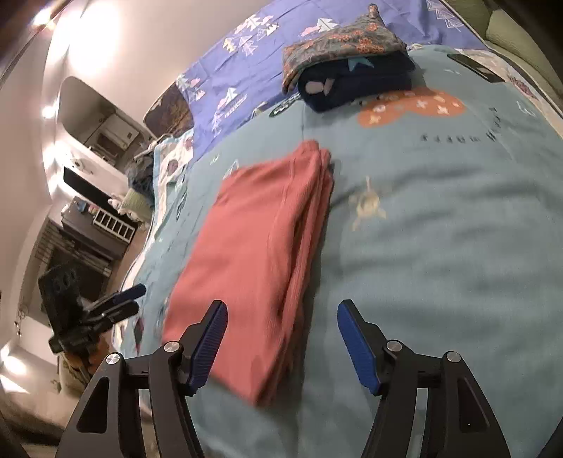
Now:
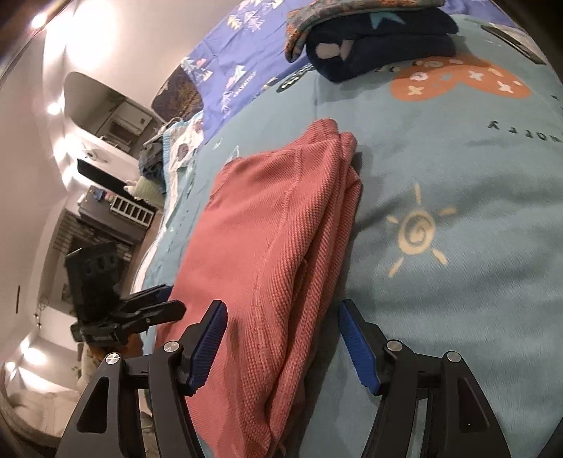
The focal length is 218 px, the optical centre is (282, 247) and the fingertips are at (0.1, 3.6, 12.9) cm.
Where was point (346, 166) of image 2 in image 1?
[323, 171]
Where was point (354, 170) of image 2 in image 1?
[329, 173]
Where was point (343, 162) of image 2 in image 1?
[322, 168]
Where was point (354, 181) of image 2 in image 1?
[328, 181]
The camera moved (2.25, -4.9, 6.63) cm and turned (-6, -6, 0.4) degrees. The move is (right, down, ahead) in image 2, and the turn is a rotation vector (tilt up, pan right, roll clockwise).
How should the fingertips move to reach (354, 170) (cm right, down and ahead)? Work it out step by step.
In image 1: (329, 173)
Lens distortion: small
With the camera's turn undone = (329, 173) rotated by (6, 6, -0.4) degrees = (356, 143)
Disparity in y = 143 - 170 = -27 px
Pixels from centre = 143 - 247 = -104 px
Depth = (focal length * move down - pixels from centre * move ahead) / disparity = (218 * (-4.9) - (-104) * 6.63) / (-27) = (-1068.2 - (-689.52)) / (-27) = -378.68 / (-27) = 14.0 cm
Right of the camera ≈ 5.1 cm
Down from the camera ≈ -5.4 cm
From the fingertips = (right, down, depth) - fingertips = (5.1, -5.4, 14.0) - (0.1, 3.6, 12.9) = (5.0, -9.0, 1.1) cm
Between the fingers? no
